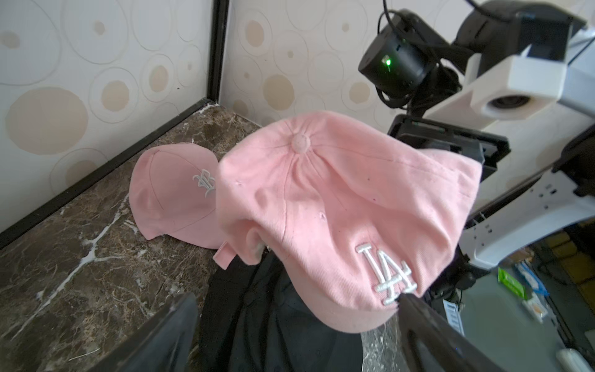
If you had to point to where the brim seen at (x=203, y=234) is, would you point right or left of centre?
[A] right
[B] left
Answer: B
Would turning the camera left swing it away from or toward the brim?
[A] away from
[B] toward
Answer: B
